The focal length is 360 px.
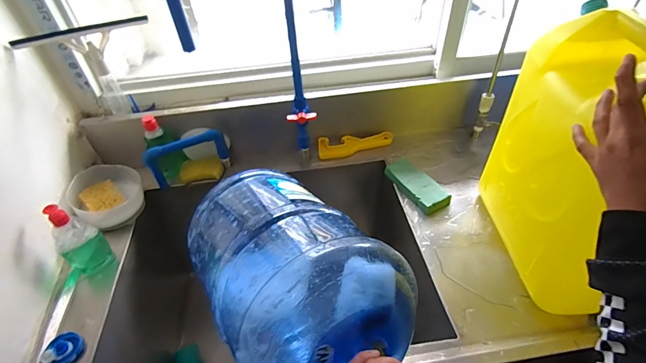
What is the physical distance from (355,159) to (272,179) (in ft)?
1.047

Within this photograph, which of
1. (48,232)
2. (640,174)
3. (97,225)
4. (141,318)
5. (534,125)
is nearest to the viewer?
(640,174)

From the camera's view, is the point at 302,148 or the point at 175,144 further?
the point at 302,148

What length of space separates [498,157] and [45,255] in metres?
0.857

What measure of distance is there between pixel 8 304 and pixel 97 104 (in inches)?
19.19

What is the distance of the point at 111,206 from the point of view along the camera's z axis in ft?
2.507

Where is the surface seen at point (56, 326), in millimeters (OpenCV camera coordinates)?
(-463, 252, 622)

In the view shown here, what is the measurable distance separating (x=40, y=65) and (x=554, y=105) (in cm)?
95.3

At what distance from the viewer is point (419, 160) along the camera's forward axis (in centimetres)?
90.2

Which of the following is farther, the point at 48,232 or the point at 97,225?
the point at 97,225

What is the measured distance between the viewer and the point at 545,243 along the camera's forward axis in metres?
0.554

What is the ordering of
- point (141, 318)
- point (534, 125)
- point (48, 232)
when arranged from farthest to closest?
1. point (141, 318)
2. point (48, 232)
3. point (534, 125)

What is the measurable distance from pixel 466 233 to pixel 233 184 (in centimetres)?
47.5

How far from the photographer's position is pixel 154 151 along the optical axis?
2.557 ft

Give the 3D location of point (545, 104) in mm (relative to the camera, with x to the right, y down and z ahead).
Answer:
(330, -114, 531)

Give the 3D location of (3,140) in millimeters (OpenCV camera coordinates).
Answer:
(-529, -68, 591)

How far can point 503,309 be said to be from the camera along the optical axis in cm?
61.6

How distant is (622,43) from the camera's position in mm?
486

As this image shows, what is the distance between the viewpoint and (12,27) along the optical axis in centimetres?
67.3

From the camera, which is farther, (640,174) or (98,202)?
(98,202)

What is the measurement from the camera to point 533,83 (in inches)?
22.04

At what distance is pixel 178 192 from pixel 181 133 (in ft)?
0.459

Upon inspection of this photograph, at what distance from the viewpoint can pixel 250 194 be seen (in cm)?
58.4
